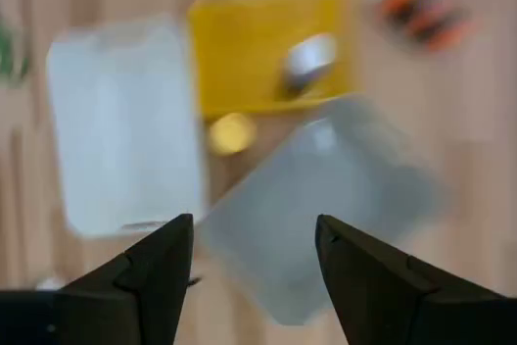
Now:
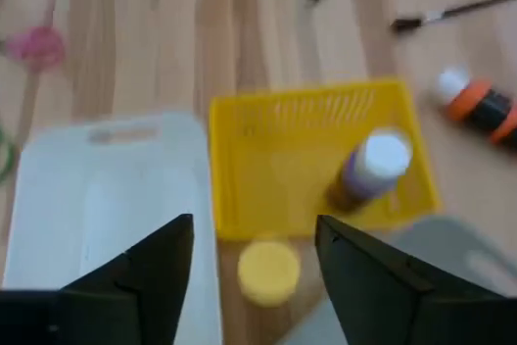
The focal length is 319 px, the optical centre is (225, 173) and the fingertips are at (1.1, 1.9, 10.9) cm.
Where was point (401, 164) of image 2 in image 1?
[332, 55]
